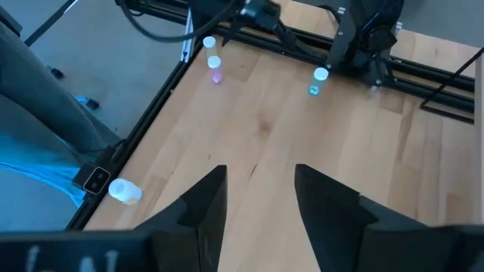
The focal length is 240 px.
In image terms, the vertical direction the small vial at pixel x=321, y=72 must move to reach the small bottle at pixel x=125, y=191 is down.
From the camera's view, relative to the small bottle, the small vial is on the right.
